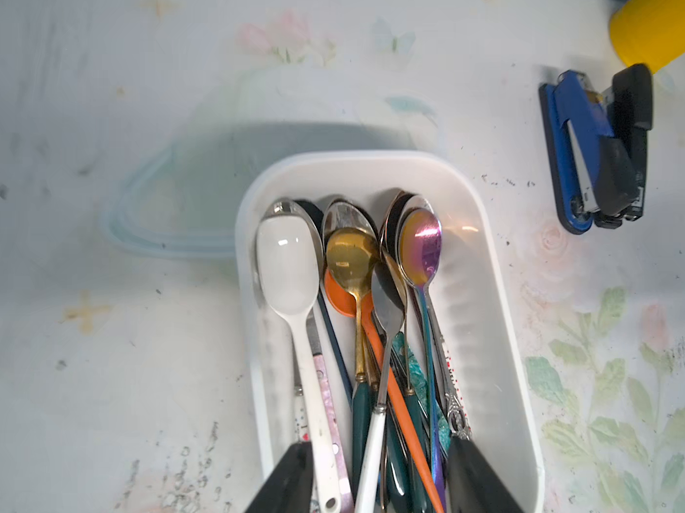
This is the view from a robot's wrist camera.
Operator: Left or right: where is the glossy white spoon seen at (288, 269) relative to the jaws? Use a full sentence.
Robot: Relative to the end effector, the glossy white spoon seen at (288, 269) falls on the left.
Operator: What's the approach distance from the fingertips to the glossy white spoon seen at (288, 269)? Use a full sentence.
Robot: In the pointing direction, the distance still to close between the jaws and the glossy white spoon seen at (288, 269) is 12.3 cm.
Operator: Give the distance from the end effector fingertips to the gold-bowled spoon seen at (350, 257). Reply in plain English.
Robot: Distance from the fingertips to the gold-bowled spoon seen at (350, 257): 15.0 cm.
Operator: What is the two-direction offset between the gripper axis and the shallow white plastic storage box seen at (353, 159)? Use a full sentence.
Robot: To center the shallow white plastic storage box seen at (353, 159) on the tool axis, the gripper moves 1.9 cm left and 4.3 cm up.
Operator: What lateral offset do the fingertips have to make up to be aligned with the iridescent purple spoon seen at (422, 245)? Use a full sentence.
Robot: In the left-right direction, the iridescent purple spoon seen at (422, 245) is displaced from the claw by 3.1 cm right.
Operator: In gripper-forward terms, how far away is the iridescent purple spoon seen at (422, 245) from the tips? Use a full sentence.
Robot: The approach-axis offset between the TCP and the iridescent purple spoon seen at (422, 245) is 16.6 cm.
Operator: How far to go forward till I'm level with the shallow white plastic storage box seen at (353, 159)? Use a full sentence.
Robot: To be level with the shallow white plastic storage box seen at (353, 159), the gripper must still advance 15.5 cm.
